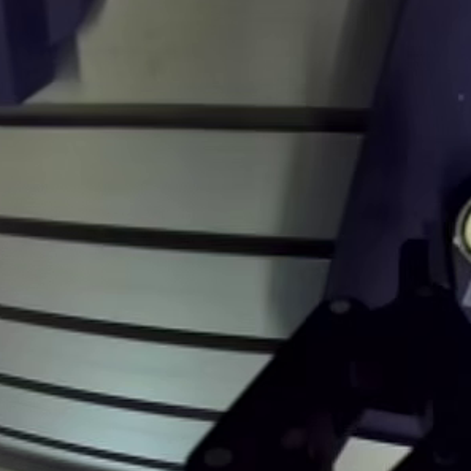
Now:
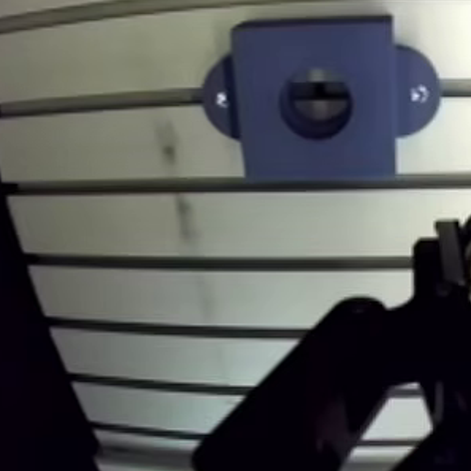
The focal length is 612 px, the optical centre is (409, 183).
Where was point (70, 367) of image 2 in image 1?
out of view
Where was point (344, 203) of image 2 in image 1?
[11, 147]
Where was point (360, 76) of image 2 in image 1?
out of view
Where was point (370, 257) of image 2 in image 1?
[60, 223]
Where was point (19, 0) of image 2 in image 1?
out of view
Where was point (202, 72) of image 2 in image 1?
out of view
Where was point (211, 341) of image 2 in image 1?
out of view
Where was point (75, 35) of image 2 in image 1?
out of view
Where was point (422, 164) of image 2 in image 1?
[90, 90]
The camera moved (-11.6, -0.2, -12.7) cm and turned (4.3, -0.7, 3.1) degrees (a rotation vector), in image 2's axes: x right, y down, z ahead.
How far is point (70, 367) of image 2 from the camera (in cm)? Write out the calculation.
In image 1: out of view, so can't triangulate
Depth by eye ≈ 37.3 cm
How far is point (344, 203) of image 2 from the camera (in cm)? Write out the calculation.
In image 1: (11, 147)
Lens distortion: too large to triangulate
Depth by eye ≈ 32.7 cm
